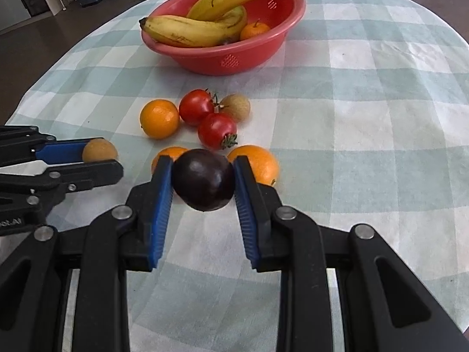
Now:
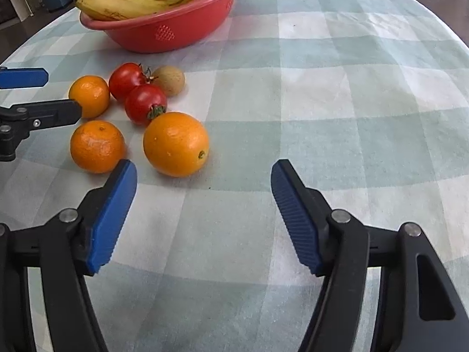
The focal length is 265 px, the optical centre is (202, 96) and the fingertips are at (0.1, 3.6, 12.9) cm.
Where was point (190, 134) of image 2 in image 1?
[264, 165]
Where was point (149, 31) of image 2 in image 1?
[216, 59]
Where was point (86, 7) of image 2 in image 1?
[152, 31]
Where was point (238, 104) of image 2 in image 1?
[298, 133]
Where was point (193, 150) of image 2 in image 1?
[267, 180]
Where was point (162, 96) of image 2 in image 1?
[232, 124]
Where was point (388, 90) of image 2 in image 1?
[422, 125]
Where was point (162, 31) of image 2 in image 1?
[227, 59]
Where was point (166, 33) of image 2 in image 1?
[231, 61]
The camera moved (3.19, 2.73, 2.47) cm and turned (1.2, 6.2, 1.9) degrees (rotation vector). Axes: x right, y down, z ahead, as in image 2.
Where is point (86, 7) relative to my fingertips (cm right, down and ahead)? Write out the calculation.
Match in image 1: (152, 31)
Lens distortion: too large to triangulate
Estimated depth ≈ 21.8 cm
Right of the camera ≈ -10.7 cm
Down from the camera ≈ -8.2 cm
Offset = (right, down, depth) − fingertips = (-10.7, -8.2, 21.8) − (0.1, 3.6, 12.9) = (-10.8, -11.8, 8.9) cm
Between the fingers? no
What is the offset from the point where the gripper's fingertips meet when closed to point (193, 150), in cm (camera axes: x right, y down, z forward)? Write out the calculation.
Match in image 1: (267, 180)
Lens distortion: too large to triangulate
Estimated depth ≈ 14.1 cm
Right of the camera = (x − centre x) × depth / focal length = (193 − 202) × 14.1 / 265 = -0.5 cm
Down from the camera = (y − centre y) × depth / focal length = (150 − 96) × 14.1 / 265 = 2.9 cm
Offset = (right, down, depth) − fingertips = (-0.5, 2.9, 14.1) − (0.1, 3.6, 12.9) = (-0.6, -0.7, 1.2) cm
Between the fingers? maybe
